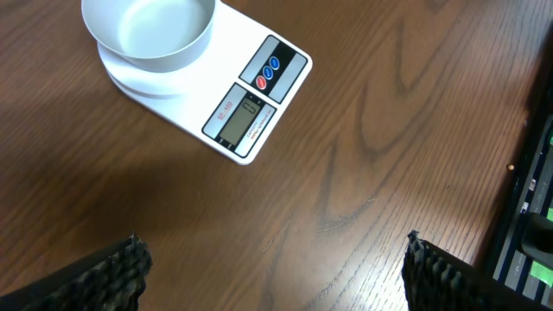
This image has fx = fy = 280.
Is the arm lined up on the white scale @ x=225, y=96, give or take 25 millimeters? nope
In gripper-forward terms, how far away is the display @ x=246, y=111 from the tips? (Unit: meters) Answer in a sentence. For the fingertips to be even with the display @ x=246, y=111, the arm must advance 0.224 meters.
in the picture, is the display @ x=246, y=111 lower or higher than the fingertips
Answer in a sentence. The display @ x=246, y=111 is higher in the picture.
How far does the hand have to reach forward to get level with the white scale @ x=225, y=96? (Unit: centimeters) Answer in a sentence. Counting only the direction the gripper points, the white scale @ x=225, y=96 is ahead of the jaw tips by 23.0 centimeters.
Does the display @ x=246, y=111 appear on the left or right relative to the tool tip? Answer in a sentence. Relative to the gripper, the display @ x=246, y=111 is on the left.
